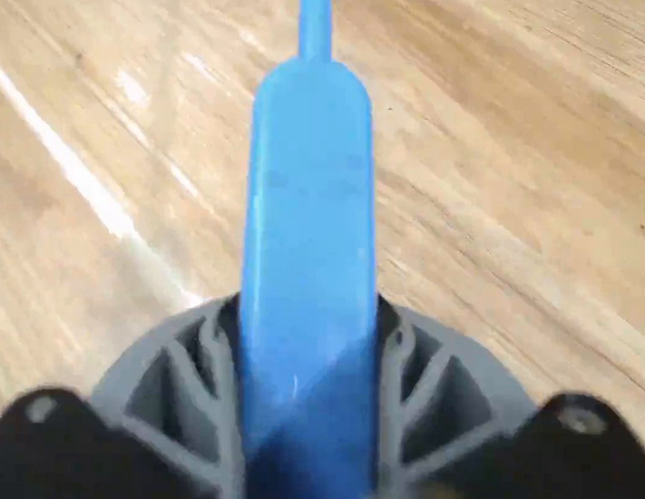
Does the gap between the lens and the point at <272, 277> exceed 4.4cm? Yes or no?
yes
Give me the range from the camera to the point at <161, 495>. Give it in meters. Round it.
0.07m or so.
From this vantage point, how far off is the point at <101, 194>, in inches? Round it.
The point at <101, 194> sits about 8in away.
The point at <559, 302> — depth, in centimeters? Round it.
Maybe 19cm.
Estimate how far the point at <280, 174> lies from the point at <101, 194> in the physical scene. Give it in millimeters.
Roughly 121mm.
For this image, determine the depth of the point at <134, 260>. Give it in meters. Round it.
Estimated at 0.20m.
